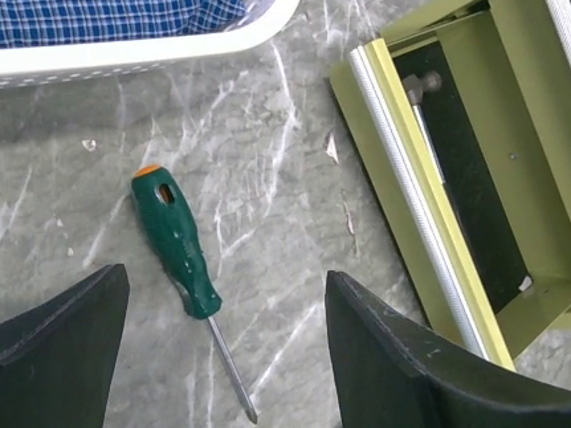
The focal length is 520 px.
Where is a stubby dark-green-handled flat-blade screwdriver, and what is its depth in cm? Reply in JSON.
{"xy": [163, 210], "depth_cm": 27.4}
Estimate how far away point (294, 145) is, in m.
0.360
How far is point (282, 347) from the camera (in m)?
0.330
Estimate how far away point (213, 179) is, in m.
0.321
